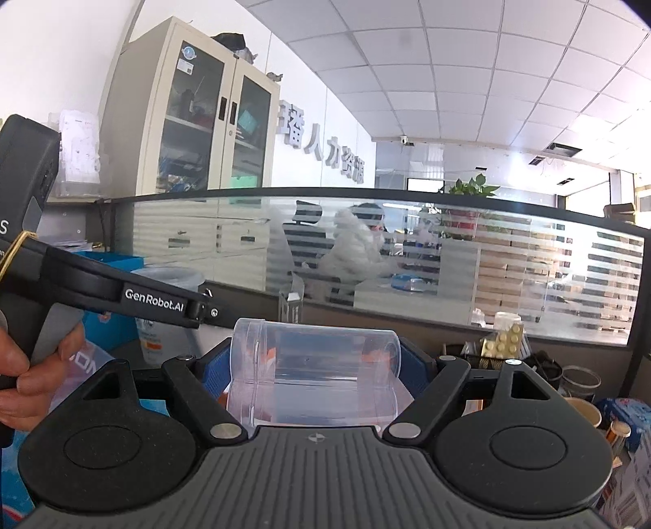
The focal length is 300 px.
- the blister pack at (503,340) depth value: 16.7 in
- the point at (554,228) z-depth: 15.1 in
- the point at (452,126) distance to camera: 145.2 in
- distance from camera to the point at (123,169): 34.9 in
